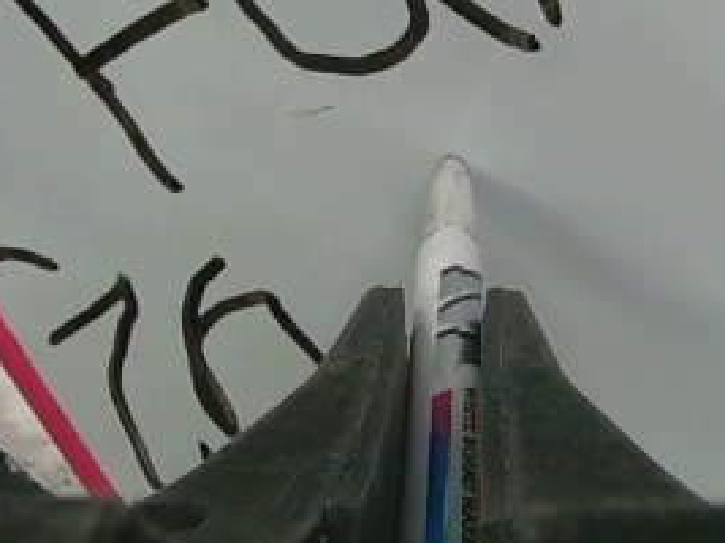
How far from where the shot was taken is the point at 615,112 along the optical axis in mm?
177

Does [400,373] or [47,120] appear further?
[47,120]

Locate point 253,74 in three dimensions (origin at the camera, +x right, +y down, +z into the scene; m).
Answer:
(-0.019, -0.035, 0.188)

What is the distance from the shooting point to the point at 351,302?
0.693ft

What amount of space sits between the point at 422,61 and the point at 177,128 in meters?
0.048

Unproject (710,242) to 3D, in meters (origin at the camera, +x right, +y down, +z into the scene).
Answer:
(0.063, -0.005, 0.187)

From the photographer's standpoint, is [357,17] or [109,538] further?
[357,17]

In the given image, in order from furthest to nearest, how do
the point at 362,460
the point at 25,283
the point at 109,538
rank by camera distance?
the point at 25,283, the point at 362,460, the point at 109,538

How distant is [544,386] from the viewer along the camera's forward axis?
10.5 centimetres

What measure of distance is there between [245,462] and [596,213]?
114 millimetres

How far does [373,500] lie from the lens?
0.304 feet

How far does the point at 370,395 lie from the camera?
10.6 cm

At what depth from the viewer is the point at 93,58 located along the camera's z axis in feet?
0.634

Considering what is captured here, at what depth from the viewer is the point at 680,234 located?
18.8cm

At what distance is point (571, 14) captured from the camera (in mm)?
170

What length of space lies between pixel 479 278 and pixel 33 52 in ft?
0.307

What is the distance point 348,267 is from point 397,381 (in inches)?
3.69

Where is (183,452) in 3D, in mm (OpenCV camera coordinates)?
(-38, 39, 244)

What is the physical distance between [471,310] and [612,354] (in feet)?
0.221

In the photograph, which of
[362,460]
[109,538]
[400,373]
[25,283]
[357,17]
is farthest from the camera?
[25,283]

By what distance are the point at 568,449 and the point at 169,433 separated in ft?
0.536

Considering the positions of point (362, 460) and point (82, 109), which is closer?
point (362, 460)

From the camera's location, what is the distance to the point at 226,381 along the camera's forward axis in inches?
9.03
